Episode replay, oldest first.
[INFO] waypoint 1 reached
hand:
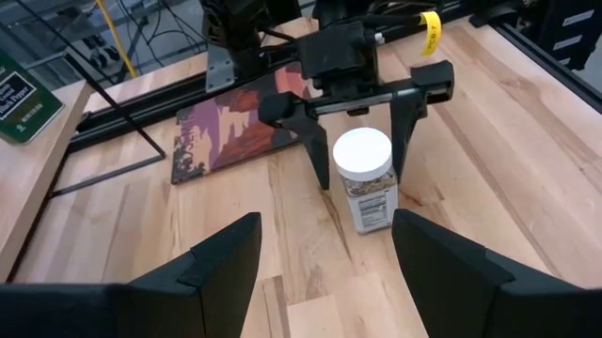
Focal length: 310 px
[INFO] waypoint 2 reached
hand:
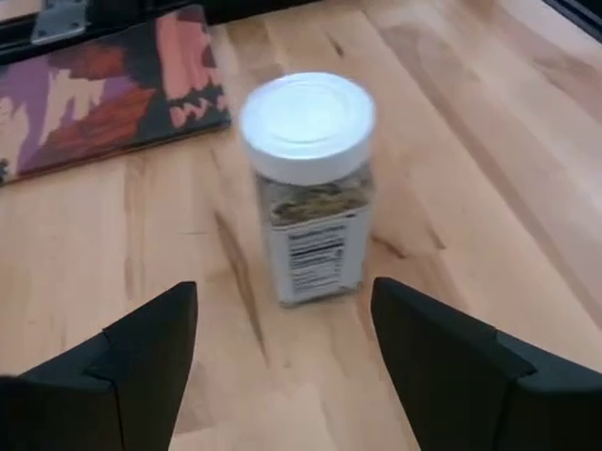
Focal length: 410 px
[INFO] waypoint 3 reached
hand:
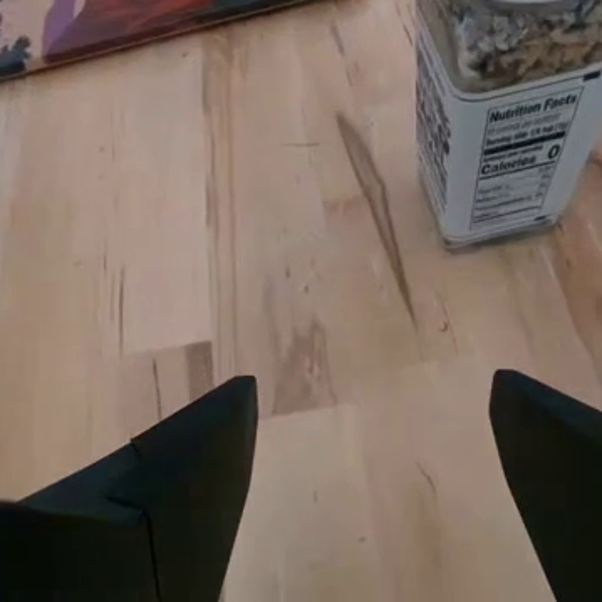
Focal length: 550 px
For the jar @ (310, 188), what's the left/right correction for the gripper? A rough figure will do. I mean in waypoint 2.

right by 1 centimeter

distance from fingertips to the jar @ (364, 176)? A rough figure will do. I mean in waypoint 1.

12 centimeters

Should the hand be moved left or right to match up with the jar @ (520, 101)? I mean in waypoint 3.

right

